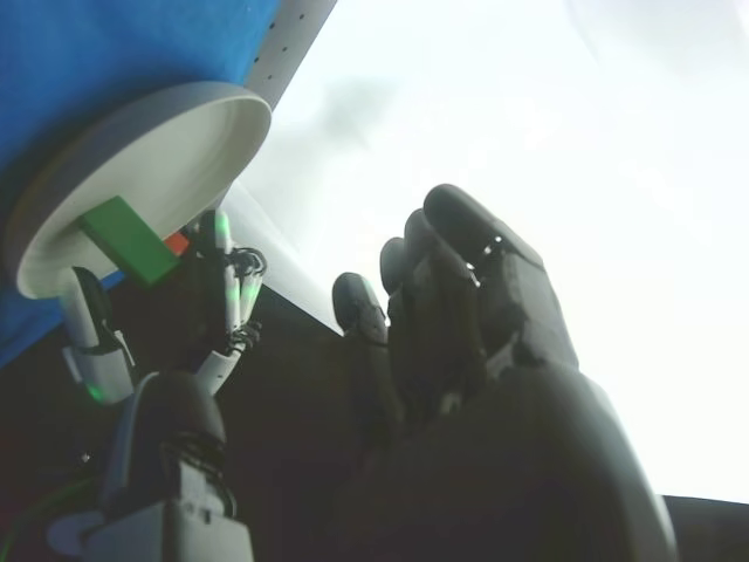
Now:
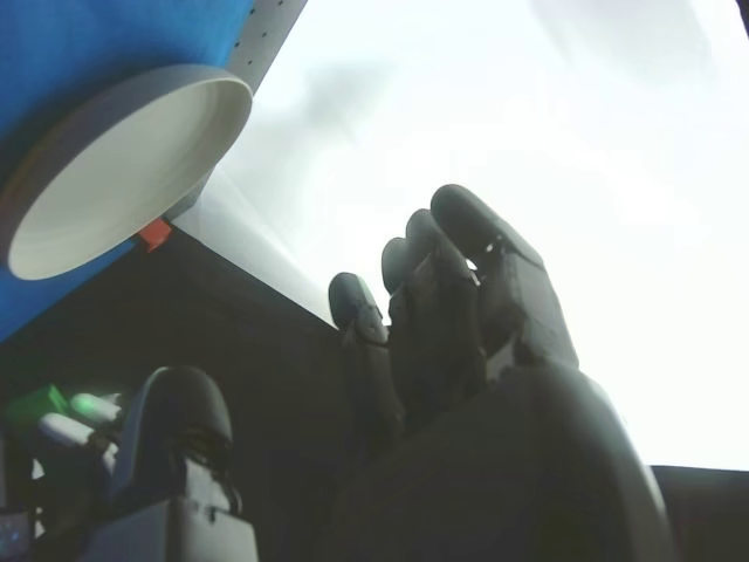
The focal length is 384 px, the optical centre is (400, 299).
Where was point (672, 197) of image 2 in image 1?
[706, 219]
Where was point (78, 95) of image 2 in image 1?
[90, 115]
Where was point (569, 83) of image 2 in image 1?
[600, 100]
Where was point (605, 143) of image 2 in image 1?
[636, 162]
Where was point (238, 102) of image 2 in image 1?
[256, 119]
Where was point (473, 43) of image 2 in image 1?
[499, 58]
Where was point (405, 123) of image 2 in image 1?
[426, 138]
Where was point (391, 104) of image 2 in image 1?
[412, 119]
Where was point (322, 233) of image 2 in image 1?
[338, 247]
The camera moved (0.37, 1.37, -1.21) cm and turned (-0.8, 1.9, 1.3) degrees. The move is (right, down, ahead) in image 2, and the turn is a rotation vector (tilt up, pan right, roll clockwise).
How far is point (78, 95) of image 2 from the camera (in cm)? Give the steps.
Same point in image 1: (90, 115)
Lens distortion: small
Without the rotation = (90, 115) rotated by (0.8, -1.9, -1.3) degrees = (62, 111)
Shift in x = 62 - 78 = -16 px
Pixels from centre = 62 - 400 = -338 px
Depth = (focal length * move right - pixels from centre * move ahead) / shift = (384 * 0.37 - (-338) * (-1.21)) / (-16) = (142.08 - 408.98) / (-16) = -266.9 / (-16) = 16.7 cm
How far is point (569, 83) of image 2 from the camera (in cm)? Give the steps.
Same point in image 1: (600, 100)
Lens distortion: small
Without the rotation = (600, 100) rotated by (0.8, -1.9, -1.3) degrees = (581, 92)
Shift in x = 581 - 569 = 12 px
Pixels from centre = 581 - 400 = 181 px
Depth = (focal length * move right - pixels from centre * move ahead) / shift = (384 * 0.37 - 181 * (-1.21)) / 12 = (142.08 - (-219.01)) / 12 = 361.09 / 12 = 30.1 cm
